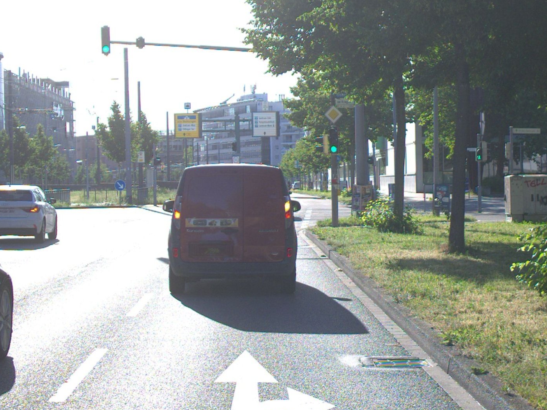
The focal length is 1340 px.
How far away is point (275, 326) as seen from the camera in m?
15.1

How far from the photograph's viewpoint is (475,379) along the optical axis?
33.5ft

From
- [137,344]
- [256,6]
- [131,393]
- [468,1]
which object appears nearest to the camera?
[131,393]

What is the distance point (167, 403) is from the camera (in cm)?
977

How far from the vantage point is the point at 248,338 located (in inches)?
546

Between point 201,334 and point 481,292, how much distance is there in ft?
13.2

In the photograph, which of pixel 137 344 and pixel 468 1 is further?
pixel 468 1

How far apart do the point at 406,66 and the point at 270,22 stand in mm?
3437

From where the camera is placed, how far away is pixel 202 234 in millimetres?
17348

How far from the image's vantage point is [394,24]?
26575 mm

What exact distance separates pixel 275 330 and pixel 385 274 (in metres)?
6.26

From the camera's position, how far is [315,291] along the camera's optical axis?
65.1ft

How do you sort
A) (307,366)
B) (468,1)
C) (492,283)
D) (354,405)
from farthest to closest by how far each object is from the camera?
(468,1)
(492,283)
(307,366)
(354,405)

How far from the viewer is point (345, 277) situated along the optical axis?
22967 mm

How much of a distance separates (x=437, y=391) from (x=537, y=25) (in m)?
12.3

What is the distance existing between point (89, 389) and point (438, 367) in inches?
131

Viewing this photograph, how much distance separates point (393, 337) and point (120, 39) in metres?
27.5

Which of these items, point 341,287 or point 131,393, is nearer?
point 131,393

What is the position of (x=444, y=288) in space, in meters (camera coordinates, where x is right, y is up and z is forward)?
(2.20, -1.07, 17.21)

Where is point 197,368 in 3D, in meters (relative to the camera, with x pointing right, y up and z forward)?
(-0.67, -1.42, 11.66)

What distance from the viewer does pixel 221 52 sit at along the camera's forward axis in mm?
40675

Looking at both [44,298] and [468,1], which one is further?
[468,1]

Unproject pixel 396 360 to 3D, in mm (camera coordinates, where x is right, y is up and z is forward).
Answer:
(1152, -1449, 12506)
